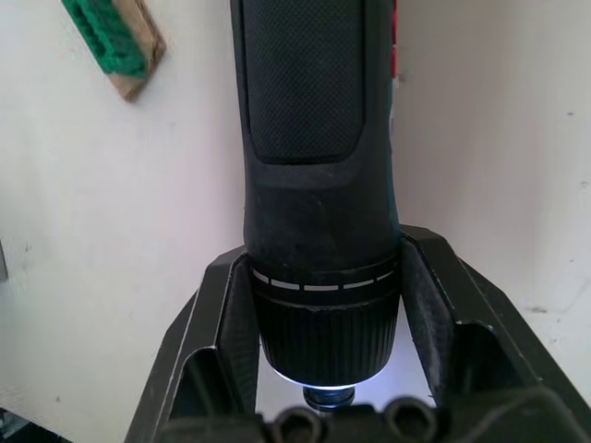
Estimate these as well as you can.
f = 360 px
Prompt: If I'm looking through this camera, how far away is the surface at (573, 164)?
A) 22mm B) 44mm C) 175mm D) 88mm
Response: D

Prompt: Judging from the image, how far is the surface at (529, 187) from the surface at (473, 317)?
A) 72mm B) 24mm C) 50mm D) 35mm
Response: C

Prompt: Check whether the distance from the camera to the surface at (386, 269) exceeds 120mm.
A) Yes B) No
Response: B

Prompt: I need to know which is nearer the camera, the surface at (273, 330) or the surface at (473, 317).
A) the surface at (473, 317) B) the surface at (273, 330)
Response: A

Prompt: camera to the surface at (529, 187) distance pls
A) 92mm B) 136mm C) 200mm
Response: A

